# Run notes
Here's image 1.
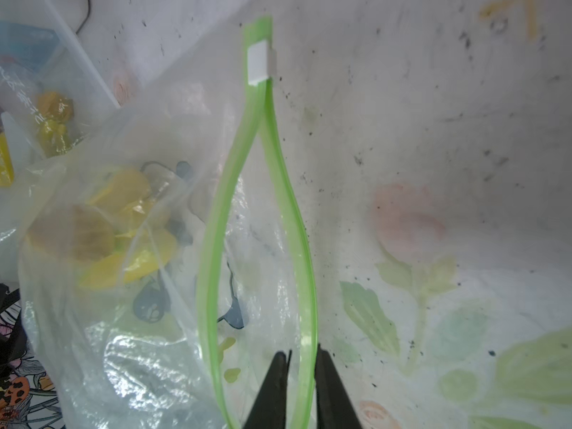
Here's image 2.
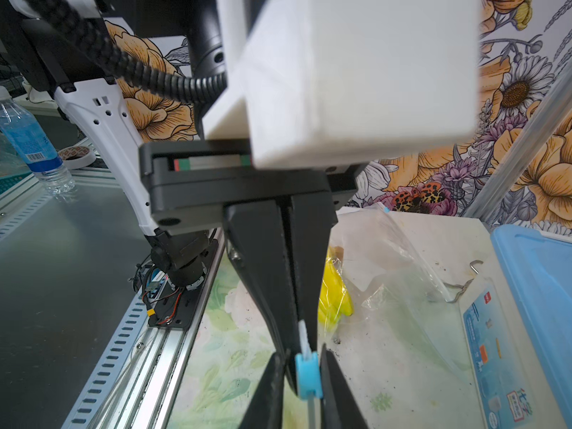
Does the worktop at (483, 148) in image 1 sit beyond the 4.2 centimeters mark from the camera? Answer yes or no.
Yes.
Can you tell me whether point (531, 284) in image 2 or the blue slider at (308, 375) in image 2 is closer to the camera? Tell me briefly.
The blue slider at (308, 375) in image 2.
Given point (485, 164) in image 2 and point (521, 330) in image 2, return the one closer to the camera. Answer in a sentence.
I'd say point (521, 330) in image 2.
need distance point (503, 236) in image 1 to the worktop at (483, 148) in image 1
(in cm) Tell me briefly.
Straight line: 3.7 centimeters.
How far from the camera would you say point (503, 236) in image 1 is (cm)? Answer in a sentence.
It's roughly 9.9 centimeters from the lens.
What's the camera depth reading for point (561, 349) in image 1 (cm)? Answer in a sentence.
I'd say 9.5 centimeters.
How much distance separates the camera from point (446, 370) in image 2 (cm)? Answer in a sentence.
It's 37.9 centimeters away.
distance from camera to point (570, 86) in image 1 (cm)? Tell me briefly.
Estimated at 7.8 centimeters.
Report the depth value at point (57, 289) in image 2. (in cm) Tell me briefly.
Approximately 47.2 centimeters.
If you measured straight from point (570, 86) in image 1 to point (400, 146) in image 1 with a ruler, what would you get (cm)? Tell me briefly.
Estimated: 5.7 centimeters.
